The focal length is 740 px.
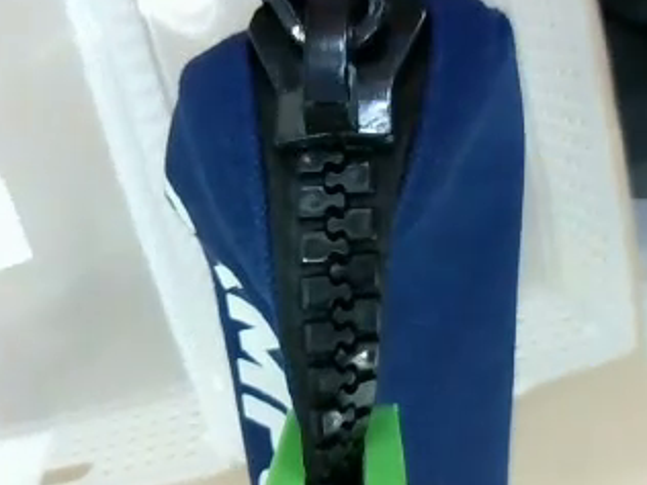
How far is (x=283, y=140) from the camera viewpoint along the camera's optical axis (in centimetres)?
11.6

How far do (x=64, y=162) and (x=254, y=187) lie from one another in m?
0.285

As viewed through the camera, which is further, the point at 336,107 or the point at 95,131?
the point at 95,131

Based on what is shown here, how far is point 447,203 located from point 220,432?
0.253 meters

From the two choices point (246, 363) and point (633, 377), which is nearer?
point (246, 363)

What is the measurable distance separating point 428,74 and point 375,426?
63mm

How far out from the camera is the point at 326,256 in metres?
0.117

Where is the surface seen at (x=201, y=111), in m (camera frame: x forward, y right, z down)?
(0.133, -0.022, -0.024)

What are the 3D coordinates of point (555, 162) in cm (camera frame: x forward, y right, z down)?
(37.9, 12.3, -4.2)

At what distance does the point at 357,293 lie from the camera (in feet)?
0.388

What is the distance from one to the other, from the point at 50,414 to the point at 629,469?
387 millimetres

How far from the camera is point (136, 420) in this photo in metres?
0.410

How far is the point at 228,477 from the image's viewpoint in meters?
0.445

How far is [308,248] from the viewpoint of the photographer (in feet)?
0.383

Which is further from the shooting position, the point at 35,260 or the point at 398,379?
the point at 35,260

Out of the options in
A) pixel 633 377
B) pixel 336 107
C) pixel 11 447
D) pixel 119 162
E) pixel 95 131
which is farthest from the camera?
pixel 633 377

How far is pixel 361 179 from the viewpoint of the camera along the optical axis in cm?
11.6

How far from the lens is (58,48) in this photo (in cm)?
36.2

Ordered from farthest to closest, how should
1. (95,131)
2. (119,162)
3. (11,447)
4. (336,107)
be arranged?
(11,447)
(95,131)
(119,162)
(336,107)

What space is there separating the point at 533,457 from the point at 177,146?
15.46 inches

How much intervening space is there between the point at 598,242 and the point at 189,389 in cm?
24.2

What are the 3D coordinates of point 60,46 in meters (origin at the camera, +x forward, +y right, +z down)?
(0.361, -0.137, -0.102)

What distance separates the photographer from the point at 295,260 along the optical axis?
0.386 ft
